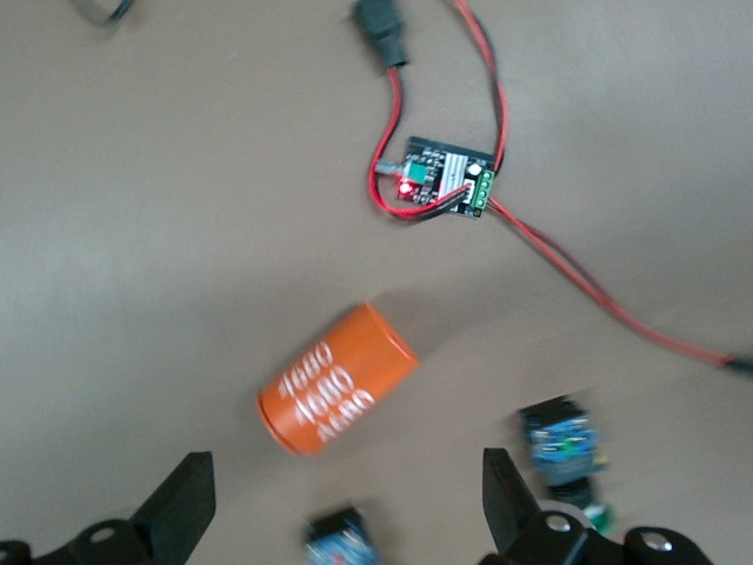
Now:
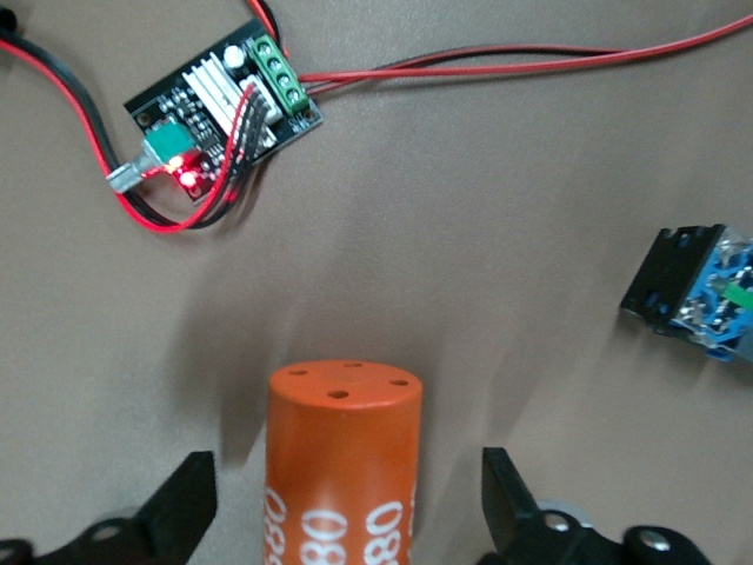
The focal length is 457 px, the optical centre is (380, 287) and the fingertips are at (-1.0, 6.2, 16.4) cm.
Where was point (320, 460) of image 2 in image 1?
[362, 351]
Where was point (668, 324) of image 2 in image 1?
[529, 434]
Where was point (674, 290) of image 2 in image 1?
[545, 421]
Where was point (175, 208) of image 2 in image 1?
[386, 194]
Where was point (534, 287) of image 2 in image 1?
[491, 368]
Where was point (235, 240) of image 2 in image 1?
[396, 230]
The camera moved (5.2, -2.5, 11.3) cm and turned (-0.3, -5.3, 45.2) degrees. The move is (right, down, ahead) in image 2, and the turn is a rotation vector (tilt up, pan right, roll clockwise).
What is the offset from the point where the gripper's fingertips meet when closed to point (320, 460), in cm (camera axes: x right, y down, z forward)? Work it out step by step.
Same point in image 1: (362, 351)
Lens distortion: small
Corrected for the turn = (362, 351) rotated by (0.3, 5.3, -45.2) degrees = (450, 327)
Shift in y = 327 - 460 = -133 px
Pixels from centre = 327 - 287 = 40 px
Depth = (focal length * move down - pixels from centre * move ahead) / shift = (457 * (-2.5) - 40 * 11.3) / (-133) = (-1142.5 - 452) / (-133) = -1594.5 / (-133) = 12.0 cm
Right of the camera = (x - centre x) * depth / focal length = (320 - 380) * 12.0 / 457 = -1.6 cm
Down from the camera = (y - centre y) * depth / focal length = (460 - 287) * 12.0 / 457 = 4.5 cm
Offset = (right, down, depth) - fingertips = (-1.6, 4.5, 12.0) - (-1.0, 6.2, 16.4) = (-0.6, -1.7, -4.4) cm
Between the fingers? no
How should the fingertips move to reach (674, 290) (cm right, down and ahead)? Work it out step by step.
Same point in image 1: (545, 421)
Lens distortion: small
Corrected for the turn = (545, 421) rotated by (0.3, 5.3, -45.2) degrees = (639, 245)
Shift in y = 245 - 290 = -45 px
Pixels from centre = 245 - 287 = -42 px
Depth = (focal length * move down - pixels from centre * move ahead) / shift = (457 * (-2.5) - (-42) * 11.3) / (-45) = (-1142.5 - (-474.6)) / (-45) = -667.9 / (-45) = 14.8 cm
Right of the camera = (x - centre x) * depth / focal length = (674 - 380) * 14.8 / 457 = 9.5 cm
Down from the camera = (y - centre y) * depth / focal length = (290 - 287) * 14.8 / 457 = 0.1 cm
Offset = (right, down, depth) - fingertips = (9.5, 0.1, 14.8) - (-1.0, 6.2, 16.4) = (10.5, -6.1, -1.6) cm
Between the fingers? no
